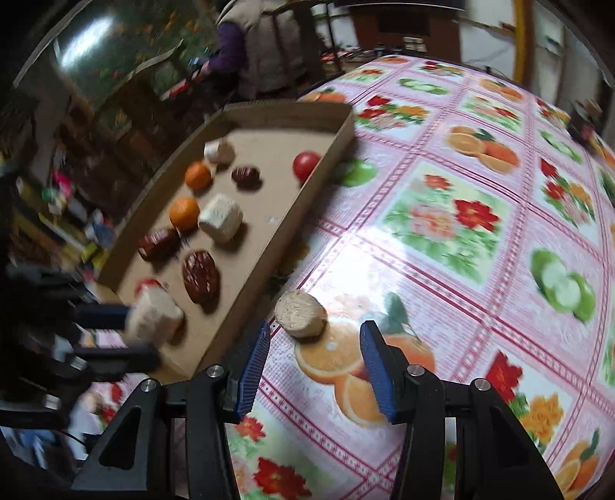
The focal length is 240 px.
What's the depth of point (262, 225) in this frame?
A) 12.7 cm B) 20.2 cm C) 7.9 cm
B)
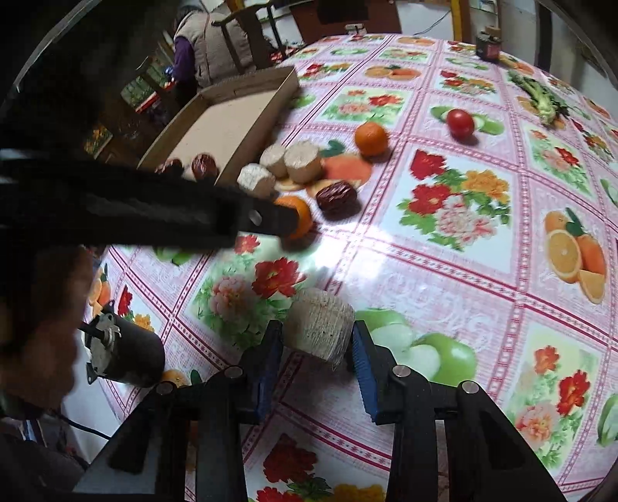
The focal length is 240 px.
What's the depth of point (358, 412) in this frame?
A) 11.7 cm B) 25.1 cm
A)
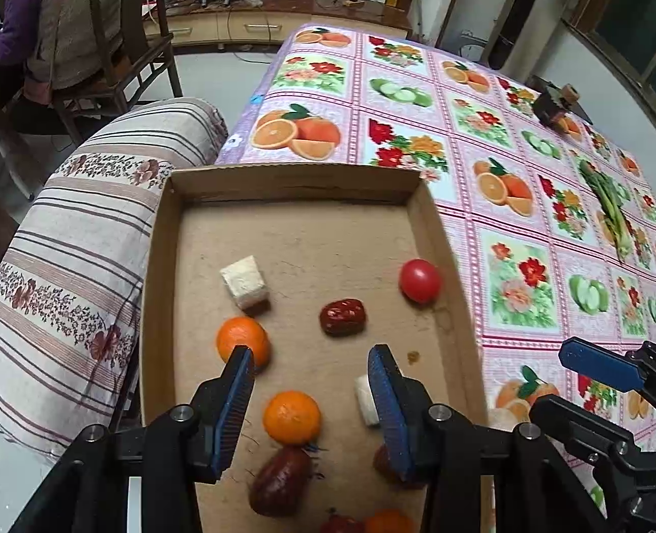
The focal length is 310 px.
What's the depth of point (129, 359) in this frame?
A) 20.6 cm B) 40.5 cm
B)
